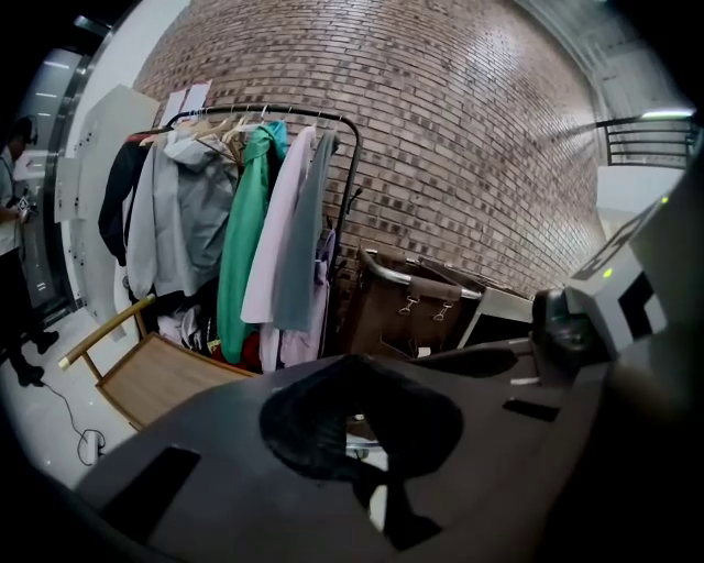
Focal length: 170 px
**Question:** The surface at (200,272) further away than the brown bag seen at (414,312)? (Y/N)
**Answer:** Y

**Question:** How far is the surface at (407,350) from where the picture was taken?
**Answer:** about 16.4 inches

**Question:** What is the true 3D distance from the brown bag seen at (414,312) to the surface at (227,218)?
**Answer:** about 35.0 inches

